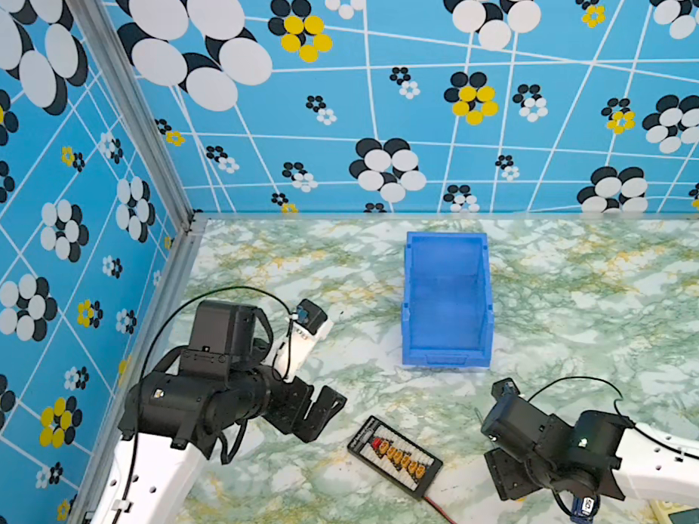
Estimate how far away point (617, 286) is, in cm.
110.3
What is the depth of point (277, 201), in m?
1.24
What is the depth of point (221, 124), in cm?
108.9
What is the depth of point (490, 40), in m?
0.96
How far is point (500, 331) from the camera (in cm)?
104.1
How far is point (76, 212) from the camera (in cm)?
90.7
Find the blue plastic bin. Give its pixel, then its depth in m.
(448, 294), 1.095 m
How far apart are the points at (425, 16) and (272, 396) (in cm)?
66.9
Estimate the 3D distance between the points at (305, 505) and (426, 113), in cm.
72.7
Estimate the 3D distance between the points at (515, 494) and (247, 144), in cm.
82.4
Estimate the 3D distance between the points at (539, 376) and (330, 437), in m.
0.38
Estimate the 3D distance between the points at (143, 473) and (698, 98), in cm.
107.0
